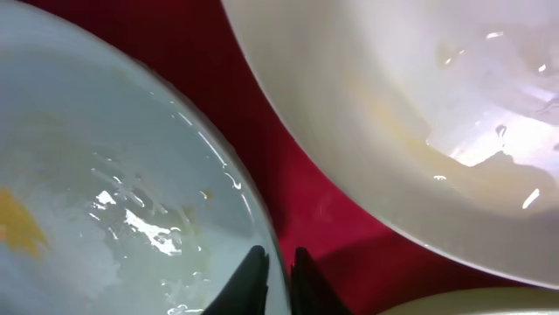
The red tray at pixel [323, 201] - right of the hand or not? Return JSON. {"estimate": true}
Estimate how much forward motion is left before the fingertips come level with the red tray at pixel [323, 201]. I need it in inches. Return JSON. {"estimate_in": 0.4}
